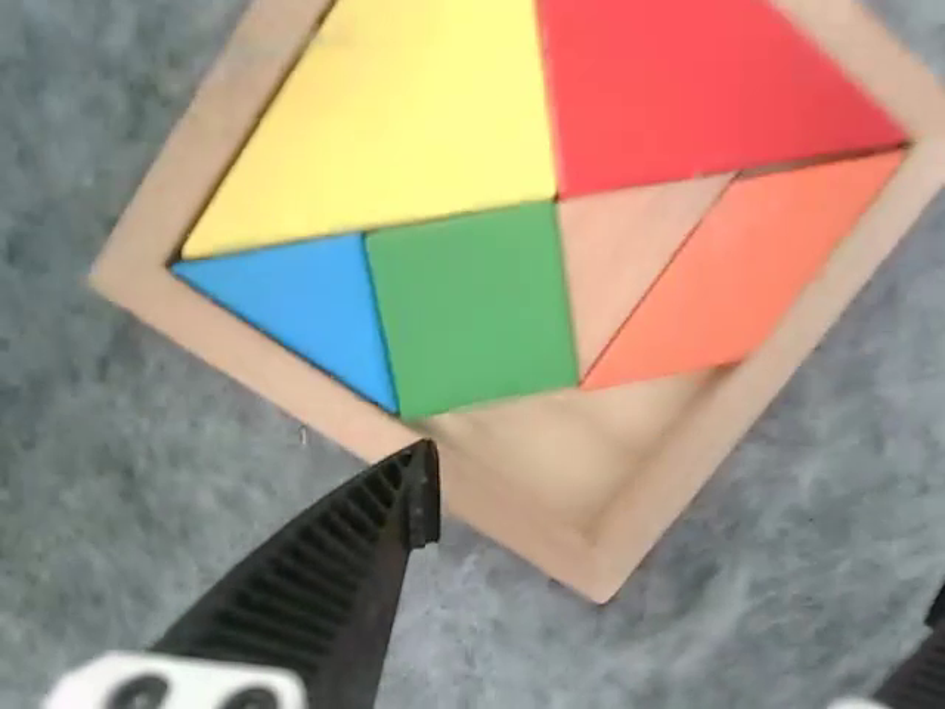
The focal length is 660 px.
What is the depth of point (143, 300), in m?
0.121
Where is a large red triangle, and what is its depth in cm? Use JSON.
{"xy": [679, 89], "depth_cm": 12.2}
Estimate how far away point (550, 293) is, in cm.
12.8
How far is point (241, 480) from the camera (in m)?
0.140
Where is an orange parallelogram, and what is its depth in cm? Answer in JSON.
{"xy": [740, 266], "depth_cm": 13.0}
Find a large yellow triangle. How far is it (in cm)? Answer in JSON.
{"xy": [400, 133], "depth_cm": 11.9}
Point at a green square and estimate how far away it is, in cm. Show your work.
Pixel: (473, 305)
Edge pixels: (381, 326), (567, 293)
Size in pixels = sqrt((567 - 381)^2 + (326 - 293)^2) = 189 px
Real size: about 3.6 cm
Distance from the camera = focal length * real size / size in pixels = 660 * 3.6 / 189 = 12.6 cm
